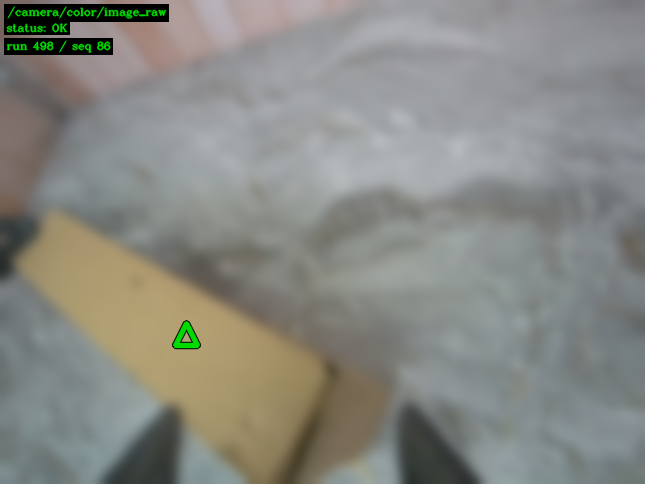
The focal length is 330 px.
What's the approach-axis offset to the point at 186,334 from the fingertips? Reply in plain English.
It's 70mm.
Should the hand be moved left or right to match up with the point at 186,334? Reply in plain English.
Going by the photo, left.
